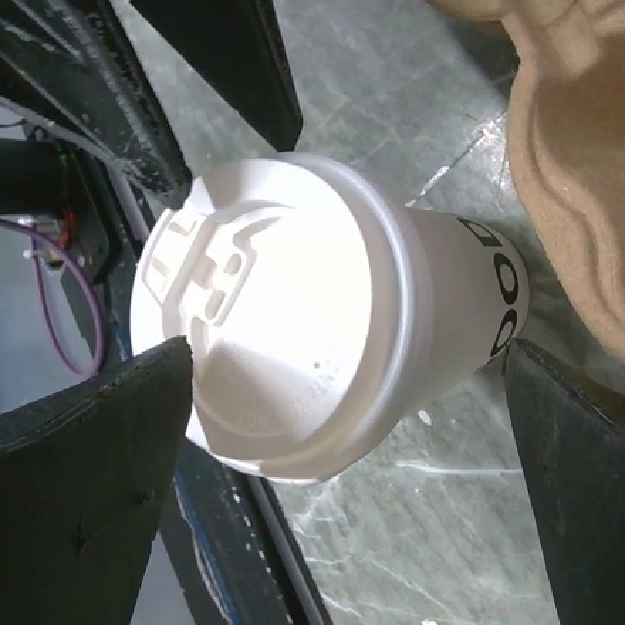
From the wrist camera view, how far is the lid from the fingertips?
3.3 cm
how much do we shift the wrist sideways to center the fingers on the paper cup near [334, 306]
left by 0.3 cm
camera to the paper cup near [334, 306] distance pls
13.3 cm
